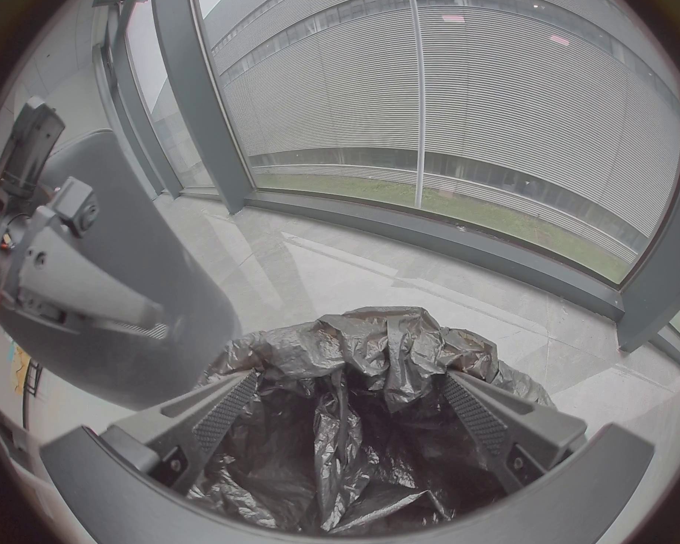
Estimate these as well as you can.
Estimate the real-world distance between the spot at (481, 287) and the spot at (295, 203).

59.3 centimetres

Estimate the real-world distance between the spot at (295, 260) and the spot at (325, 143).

34.3 centimetres

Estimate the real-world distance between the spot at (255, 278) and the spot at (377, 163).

43.3 centimetres

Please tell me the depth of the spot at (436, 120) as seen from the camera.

30.5 centimetres

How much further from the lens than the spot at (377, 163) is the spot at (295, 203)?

17.9 centimetres

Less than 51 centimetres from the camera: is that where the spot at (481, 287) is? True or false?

True

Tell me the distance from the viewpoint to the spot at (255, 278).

47.1 centimetres

